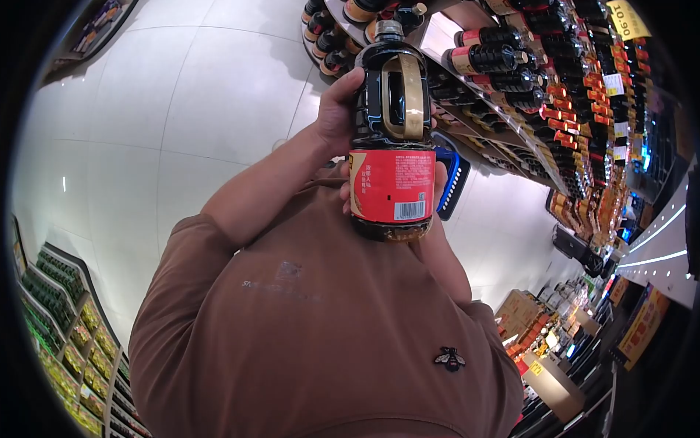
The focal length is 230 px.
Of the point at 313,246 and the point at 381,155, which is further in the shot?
the point at 313,246

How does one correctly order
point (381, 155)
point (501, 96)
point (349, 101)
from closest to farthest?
point (381, 155), point (349, 101), point (501, 96)

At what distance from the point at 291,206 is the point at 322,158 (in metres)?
0.116

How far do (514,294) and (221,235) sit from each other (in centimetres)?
674.2

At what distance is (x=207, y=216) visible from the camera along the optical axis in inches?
10.36

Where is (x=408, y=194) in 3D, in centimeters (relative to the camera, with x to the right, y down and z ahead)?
(5.8, -2.4, 21.6)

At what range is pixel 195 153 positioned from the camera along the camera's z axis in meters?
1.156

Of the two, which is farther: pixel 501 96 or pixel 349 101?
pixel 501 96

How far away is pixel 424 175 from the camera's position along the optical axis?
0.215m

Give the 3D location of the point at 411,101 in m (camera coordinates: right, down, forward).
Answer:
(0.056, -0.110, 0.185)

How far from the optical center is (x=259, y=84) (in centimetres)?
113.4

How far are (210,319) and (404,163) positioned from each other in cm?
21.5

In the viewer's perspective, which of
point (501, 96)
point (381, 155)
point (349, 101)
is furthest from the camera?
point (501, 96)

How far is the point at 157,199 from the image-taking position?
123.7 cm

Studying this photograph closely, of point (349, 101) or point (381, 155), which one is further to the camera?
point (349, 101)

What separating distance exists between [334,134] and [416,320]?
0.753ft

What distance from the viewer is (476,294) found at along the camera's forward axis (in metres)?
3.681

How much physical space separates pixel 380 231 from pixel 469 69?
0.634m

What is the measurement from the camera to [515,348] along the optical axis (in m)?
2.503

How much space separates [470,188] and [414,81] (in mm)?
2250

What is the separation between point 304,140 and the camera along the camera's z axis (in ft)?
0.903

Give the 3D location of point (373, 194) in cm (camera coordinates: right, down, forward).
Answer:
(2.4, -2.4, 22.3)

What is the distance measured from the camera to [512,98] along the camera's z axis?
0.538 metres
